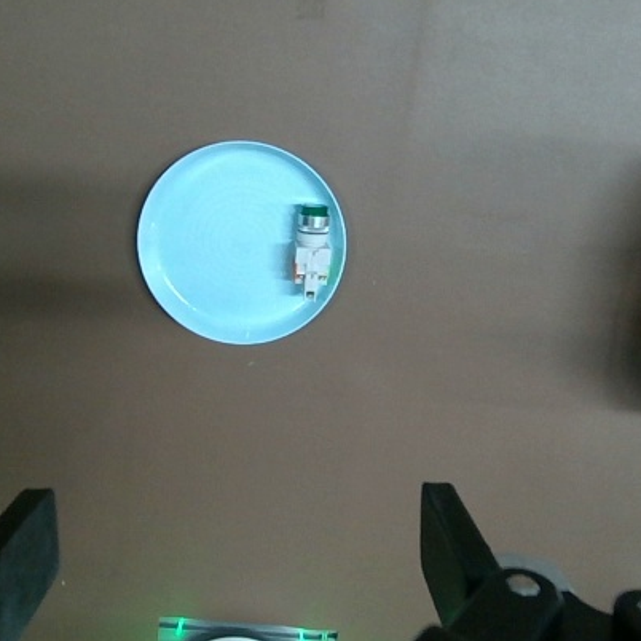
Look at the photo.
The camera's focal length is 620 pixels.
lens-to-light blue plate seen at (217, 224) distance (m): 0.559
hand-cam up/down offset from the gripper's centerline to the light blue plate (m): 0.066 up
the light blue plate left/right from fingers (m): 0.048 to the left
